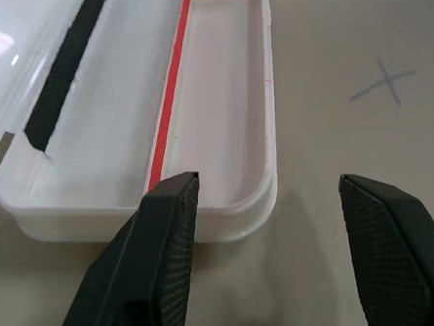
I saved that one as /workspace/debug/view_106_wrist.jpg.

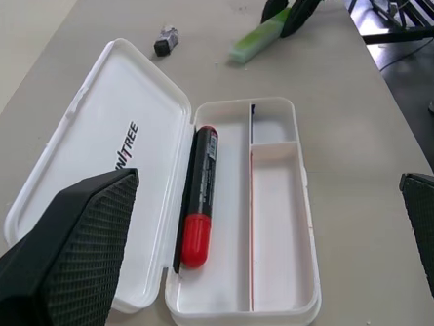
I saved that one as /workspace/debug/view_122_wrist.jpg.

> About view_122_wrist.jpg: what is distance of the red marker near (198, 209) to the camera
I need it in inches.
The depth of the red marker near (198, 209) is 9.4 inches.
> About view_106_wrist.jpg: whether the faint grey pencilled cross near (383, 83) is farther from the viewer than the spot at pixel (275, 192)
yes
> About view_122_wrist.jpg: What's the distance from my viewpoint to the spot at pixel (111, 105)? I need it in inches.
The spot at pixel (111, 105) lies at roughly 9.5 inches from the camera.
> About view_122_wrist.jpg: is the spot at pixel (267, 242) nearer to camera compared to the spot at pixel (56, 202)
no
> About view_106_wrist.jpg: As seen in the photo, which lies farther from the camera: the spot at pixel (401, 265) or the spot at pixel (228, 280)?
Ranking the spot at pixel (401, 265) and the spot at pixel (228, 280) by depth, the farther comes out as the spot at pixel (228, 280).
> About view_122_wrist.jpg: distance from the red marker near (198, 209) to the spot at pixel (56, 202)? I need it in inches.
A straight line from the red marker near (198, 209) to the spot at pixel (56, 202) would be 6.5 inches long.
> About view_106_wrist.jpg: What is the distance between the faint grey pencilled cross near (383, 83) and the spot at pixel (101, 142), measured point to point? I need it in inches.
Straight-line distance, the faint grey pencilled cross near (383, 83) to the spot at pixel (101, 142): 4.6 inches.
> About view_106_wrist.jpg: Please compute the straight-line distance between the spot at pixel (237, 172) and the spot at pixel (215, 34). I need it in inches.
The 3D distance between the spot at pixel (237, 172) and the spot at pixel (215, 34) comes to 3.2 inches.
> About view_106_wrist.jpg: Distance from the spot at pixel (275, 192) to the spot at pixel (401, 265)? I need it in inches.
The vector from the spot at pixel (401, 265) to the spot at pixel (275, 192) has a length of 2.1 inches.
